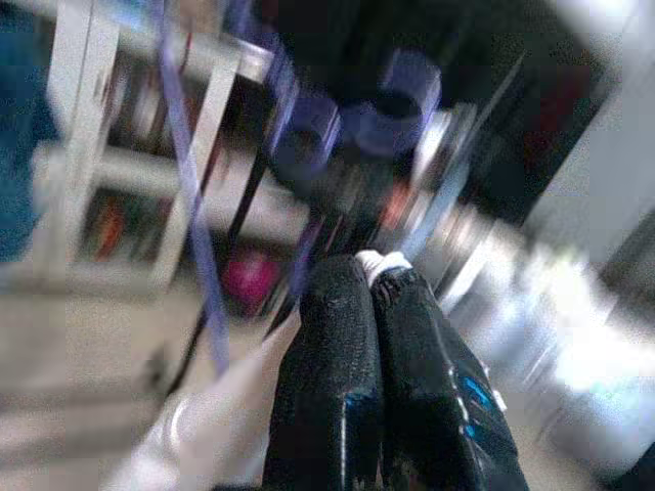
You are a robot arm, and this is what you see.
How much deeper does the spot at (x=79, y=152) sit in the image than the spot at (x=374, y=324)? [cm] Just the number.
94.7
